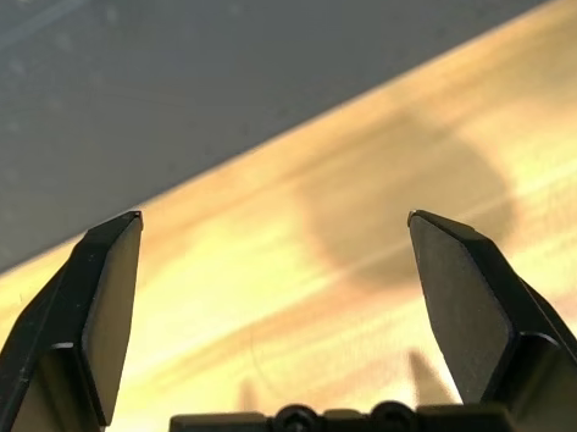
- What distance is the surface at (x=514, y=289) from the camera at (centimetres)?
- 9.5 cm
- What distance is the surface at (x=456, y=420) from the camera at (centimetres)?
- 6.2 cm
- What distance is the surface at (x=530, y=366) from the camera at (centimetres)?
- 8.6 cm
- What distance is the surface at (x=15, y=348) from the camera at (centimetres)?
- 8.0 cm
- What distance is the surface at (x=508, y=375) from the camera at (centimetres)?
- 8.8 cm
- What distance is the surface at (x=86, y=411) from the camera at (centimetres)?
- 9.1 cm
